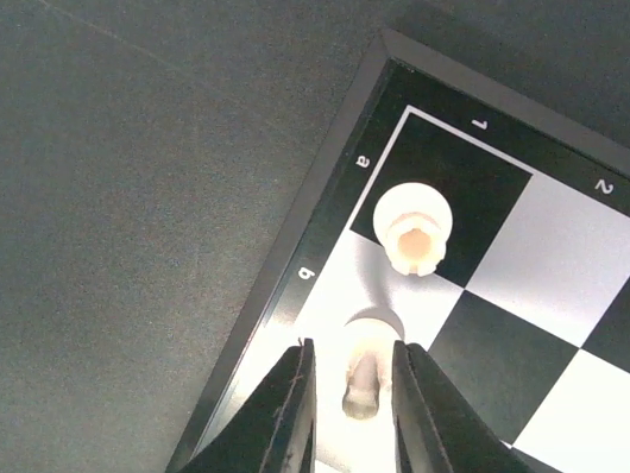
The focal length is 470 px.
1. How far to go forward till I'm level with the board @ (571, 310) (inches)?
0.7 inches
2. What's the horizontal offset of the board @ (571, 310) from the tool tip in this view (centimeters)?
Right 5.2 centimeters
